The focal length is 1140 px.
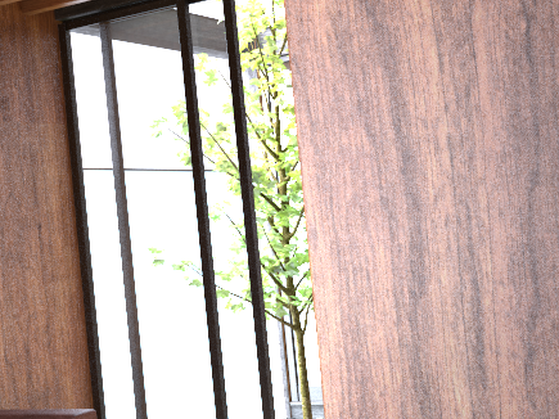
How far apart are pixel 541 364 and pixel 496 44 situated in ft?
0.70

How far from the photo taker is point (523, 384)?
0.77 metres

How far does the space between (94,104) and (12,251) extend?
0.89 meters

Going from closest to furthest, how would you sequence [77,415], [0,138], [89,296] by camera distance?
1. [77,415]
2. [0,138]
3. [89,296]

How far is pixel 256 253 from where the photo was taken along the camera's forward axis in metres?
5.30

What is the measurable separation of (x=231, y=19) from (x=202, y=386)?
1.73 meters

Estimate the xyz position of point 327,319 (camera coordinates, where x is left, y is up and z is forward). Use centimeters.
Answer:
(-3, -8, 84)

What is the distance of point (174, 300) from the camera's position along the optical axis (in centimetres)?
547

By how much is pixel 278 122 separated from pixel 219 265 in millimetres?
1256

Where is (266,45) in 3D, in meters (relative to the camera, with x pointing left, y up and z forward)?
(0.07, 0.88, 6.17)

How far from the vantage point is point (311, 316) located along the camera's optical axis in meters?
7.45

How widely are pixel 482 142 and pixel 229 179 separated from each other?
460 centimetres

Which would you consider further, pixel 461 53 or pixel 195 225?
pixel 195 225

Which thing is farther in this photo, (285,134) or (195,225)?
(285,134)

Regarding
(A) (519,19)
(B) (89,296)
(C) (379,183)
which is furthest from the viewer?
(B) (89,296)

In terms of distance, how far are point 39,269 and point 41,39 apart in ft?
3.79

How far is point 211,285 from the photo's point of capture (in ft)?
17.6

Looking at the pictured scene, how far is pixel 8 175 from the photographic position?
531cm

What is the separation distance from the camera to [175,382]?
548cm

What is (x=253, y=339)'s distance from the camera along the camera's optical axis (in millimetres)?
5323

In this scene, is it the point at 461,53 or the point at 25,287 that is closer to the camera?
the point at 461,53

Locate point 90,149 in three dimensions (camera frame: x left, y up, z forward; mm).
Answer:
(952, 301, 5690)

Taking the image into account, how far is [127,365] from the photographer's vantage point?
5.61 metres
